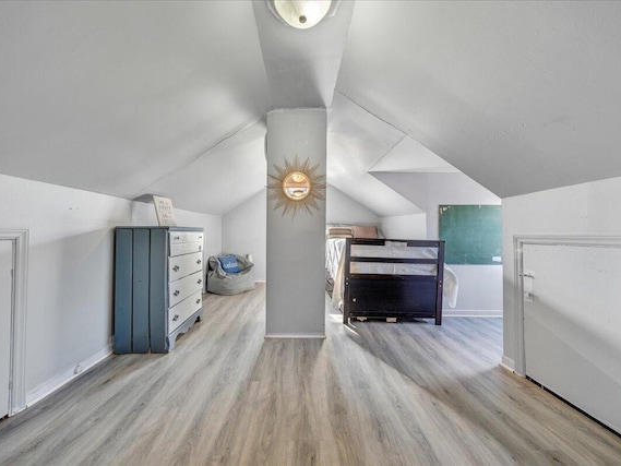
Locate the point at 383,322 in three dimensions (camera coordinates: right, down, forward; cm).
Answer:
(83, 104, 320)

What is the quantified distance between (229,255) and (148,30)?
415 cm

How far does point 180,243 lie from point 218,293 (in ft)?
7.03

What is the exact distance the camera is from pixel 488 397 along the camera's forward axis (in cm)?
175

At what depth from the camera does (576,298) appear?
1.65m

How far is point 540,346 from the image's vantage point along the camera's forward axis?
188cm

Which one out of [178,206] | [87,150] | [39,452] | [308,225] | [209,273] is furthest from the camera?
[209,273]

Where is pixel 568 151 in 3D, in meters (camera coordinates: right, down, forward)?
(1.31, -0.42, 1.46)

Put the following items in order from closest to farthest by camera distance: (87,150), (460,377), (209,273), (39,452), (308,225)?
(39,452) → (87,150) → (460,377) → (308,225) → (209,273)

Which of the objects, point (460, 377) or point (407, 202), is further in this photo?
point (407, 202)

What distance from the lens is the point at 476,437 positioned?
1.40 metres

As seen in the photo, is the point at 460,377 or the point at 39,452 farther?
the point at 460,377

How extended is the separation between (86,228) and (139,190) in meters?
0.68

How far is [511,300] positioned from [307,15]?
2.33 m

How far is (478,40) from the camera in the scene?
4.18 feet

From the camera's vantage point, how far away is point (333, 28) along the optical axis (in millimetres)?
1583

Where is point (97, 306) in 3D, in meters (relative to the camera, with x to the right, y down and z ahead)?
(-1.65, 0.57, 2.05)

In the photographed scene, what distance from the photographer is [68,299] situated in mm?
1772

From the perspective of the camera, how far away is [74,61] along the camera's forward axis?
3.71 feet

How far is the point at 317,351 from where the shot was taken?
7.61 feet

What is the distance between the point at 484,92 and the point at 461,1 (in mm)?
479

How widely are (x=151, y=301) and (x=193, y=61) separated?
182cm

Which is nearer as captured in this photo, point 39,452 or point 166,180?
point 39,452
